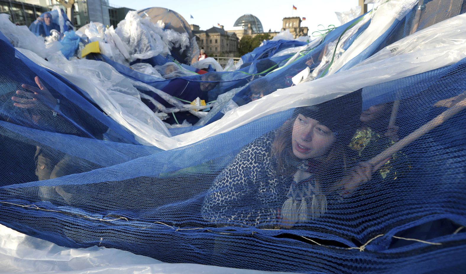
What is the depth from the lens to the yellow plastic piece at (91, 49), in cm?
398.4
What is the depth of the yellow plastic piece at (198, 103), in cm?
336.7
